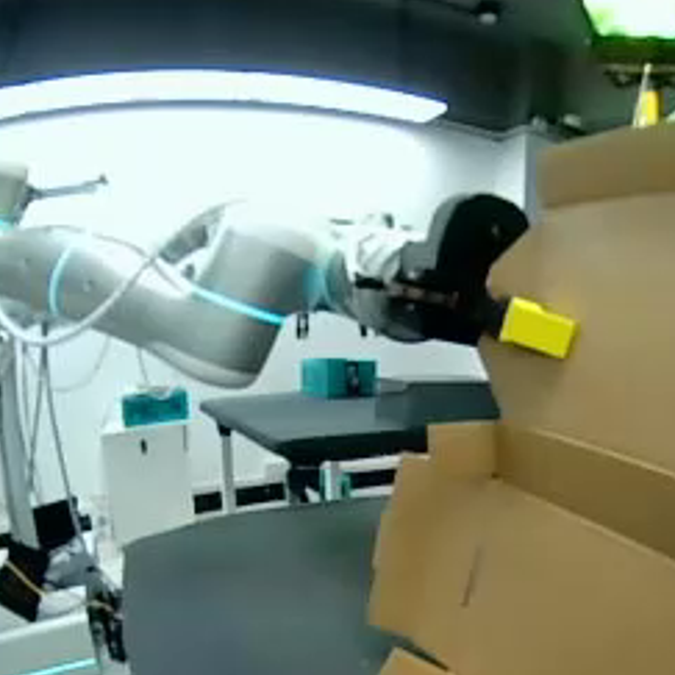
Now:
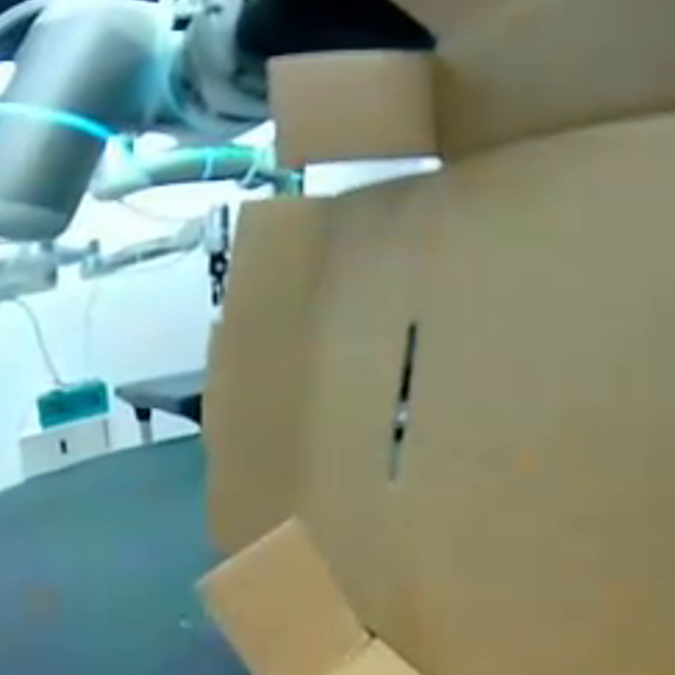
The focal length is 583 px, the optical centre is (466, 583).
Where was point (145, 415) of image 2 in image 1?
[226, 432]
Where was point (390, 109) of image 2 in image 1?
[486, 473]
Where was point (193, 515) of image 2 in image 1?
[342, 588]
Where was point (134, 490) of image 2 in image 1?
[290, 556]
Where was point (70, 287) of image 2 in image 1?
hidden
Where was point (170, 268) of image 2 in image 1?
hidden
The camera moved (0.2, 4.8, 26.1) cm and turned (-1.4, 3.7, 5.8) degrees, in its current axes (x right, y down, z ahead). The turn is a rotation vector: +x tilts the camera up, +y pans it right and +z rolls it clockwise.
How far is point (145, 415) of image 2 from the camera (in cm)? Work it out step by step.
Same point in image 1: (226, 432)
Lens distortion: too large to triangulate
Depth: about 185.6 cm
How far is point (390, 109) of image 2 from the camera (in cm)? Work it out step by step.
Same point in image 1: (486, 473)
Lens distortion: too large to triangulate
Depth: about 12.0 cm
